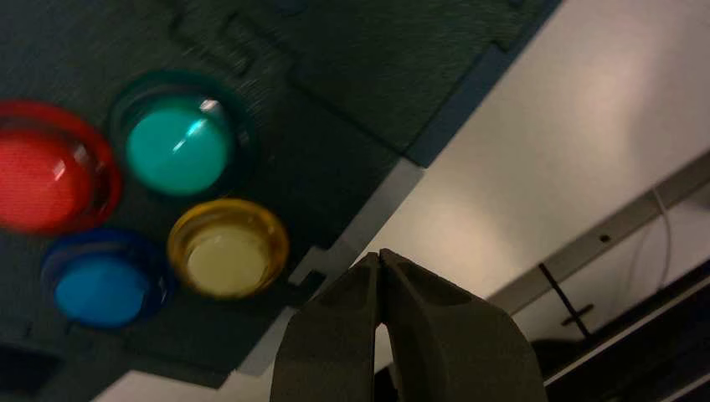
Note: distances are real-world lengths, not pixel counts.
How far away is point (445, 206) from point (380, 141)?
5.32 inches

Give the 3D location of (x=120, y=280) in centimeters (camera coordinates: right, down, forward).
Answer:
(-6.2, 2.0, 9.6)

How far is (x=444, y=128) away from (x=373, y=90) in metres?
0.023

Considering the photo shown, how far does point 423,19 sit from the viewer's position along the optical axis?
0.087 metres

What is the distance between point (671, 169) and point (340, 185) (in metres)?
0.265

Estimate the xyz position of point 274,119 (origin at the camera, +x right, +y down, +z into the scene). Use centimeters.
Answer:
(-2.1, -2.2, 9.3)

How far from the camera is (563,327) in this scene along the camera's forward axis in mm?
437

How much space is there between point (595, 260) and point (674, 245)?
96 millimetres

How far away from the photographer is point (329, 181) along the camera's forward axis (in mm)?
104

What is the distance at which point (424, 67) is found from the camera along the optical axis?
0.303 ft

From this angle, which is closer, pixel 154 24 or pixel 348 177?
pixel 154 24

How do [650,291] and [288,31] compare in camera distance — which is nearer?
[288,31]

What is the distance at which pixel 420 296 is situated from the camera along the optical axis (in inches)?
3.71

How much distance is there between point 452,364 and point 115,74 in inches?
3.81

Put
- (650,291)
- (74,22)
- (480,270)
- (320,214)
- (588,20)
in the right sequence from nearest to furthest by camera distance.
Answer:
(74,22) → (320,214) → (588,20) → (480,270) → (650,291)

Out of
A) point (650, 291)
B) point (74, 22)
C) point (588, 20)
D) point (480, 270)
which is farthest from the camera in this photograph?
point (650, 291)

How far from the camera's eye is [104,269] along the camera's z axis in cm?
9.4

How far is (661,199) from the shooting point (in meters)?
0.377

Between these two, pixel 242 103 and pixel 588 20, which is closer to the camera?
pixel 242 103

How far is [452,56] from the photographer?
0.092 meters

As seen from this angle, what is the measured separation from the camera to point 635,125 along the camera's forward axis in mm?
223

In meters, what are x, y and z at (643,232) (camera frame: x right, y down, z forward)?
(0.311, 0.031, 0.387)

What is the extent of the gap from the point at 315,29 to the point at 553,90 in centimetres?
16.8
